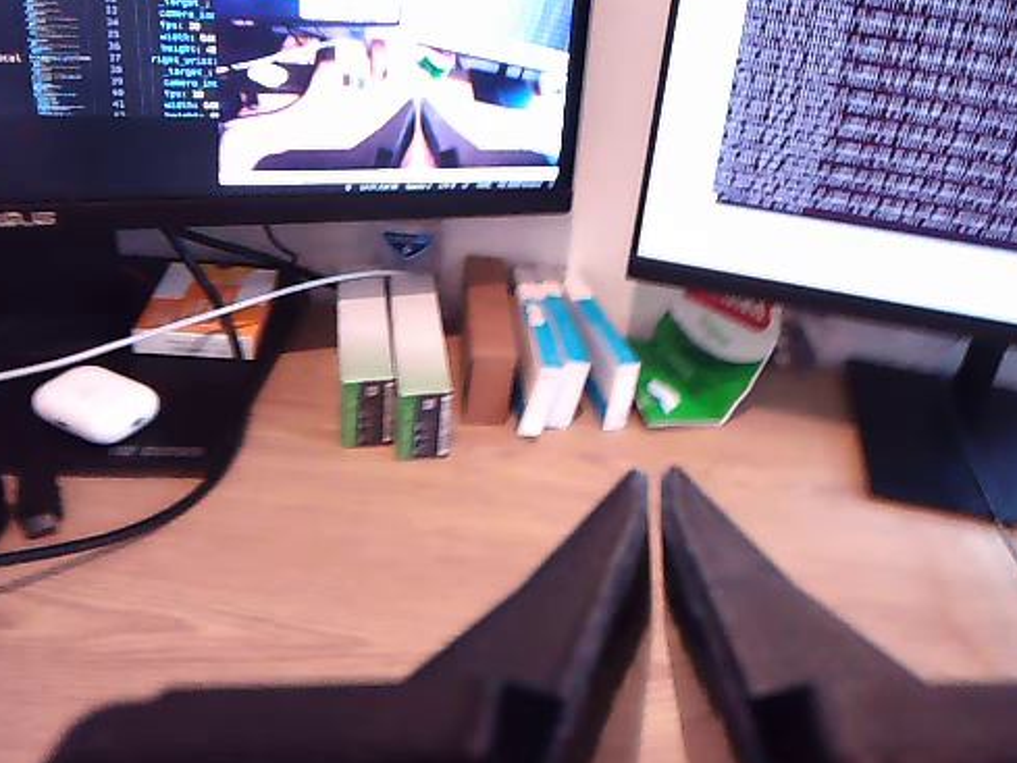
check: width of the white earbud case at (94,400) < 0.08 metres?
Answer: yes
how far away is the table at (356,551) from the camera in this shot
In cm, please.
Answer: 51.0 centimetres
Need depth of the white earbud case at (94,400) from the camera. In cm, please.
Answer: 54.3 centimetres
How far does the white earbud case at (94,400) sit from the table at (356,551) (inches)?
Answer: 7.1 inches
